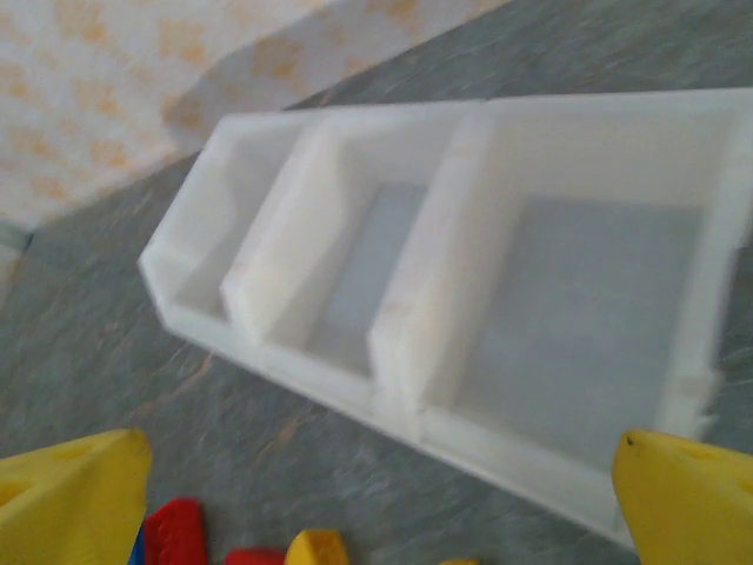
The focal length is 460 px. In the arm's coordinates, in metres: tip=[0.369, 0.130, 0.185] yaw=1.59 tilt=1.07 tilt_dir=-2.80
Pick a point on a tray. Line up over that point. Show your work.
Tray: pixel (400, 341)
Where the gripper would land: (540, 500)
Error right in the image ≈ -0.041 m
Error up in the image ≈ 0.064 m
Image right, in the arm's axes = (cos(yaw), sin(yaw)) = (cos(1.59), sin(1.59)) = (-0.019, 1.000)
Image up, in the arm's axes = (-sin(yaw), cos(yaw)) = (-1.000, -0.019)
Move = error right * image right + error up * image up = -0.041 * (-0.019, 1.000) + 0.064 * (-1.000, -0.019) = (-0.063, -0.042) m
Goal = tip + move = (0.369, 0.130) + (-0.063, -0.042) = (0.306, 0.088) m
Distance to move = sqrt((-0.063)^2 + (-0.042)^2) = 0.076 m
Lined up before the move (within 0.02 m)? 0.076 >= 0.02, so no
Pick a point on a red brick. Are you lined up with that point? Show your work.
Red brick: pixel (174, 536)
Where the gripper would land: (540, 500)
Error right in the image ≈ -0.239 m
Error up in the image ≈ -0.011 m
Image right, in the arm's axes = (cos(yaw), sin(yaw)) = (cos(1.59), sin(1.59)) = (-0.019, 1.000)
Image up, in the arm's axes = (-sin(yaw), cos(yaw)) = (-1.000, -0.019)
Move = error right * image right + error up * image up = -0.239 * (-0.019, 1.000) + (-0.011) * (-1.000, -0.019) = (0.016, -0.239) m
Goal = tip + move = (0.369, 0.130) + (0.016, -0.239) = (0.385, -0.109) m
Distance to move = sqrt(0.016^2 + (-0.239)^2) = 0.240 m
Lined up (within 0.02 m)? 0.240 >= 0.02, so no
